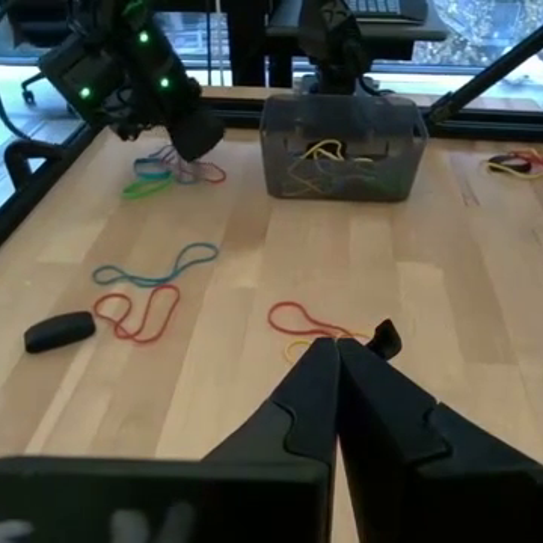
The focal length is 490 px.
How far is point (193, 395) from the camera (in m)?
0.385
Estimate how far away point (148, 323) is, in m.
0.445
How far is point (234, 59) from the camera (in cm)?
101.6
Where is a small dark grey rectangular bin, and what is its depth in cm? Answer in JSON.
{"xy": [347, 138], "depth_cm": 67.6}
